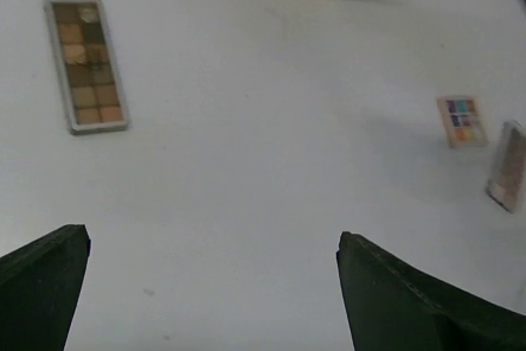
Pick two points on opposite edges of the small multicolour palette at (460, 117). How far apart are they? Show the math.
Physical size ≈ 6.7 cm
Endpoints: (455, 98), (469, 146)
Size in the image = √((469 - 455)² + (146 - 98)²) = 50 px
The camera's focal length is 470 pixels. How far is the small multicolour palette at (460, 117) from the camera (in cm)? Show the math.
Distance = focal length · physical size / size in the image = 470 · 6.7 / 50 = 63.0 cm
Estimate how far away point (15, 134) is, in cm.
38.4
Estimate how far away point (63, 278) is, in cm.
13.1
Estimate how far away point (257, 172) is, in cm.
46.8
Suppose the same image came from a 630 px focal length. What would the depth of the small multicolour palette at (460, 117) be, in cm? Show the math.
Distance = focal length · physical size / size in the image = 630 · 6.7 / 50 = 84.4 cm
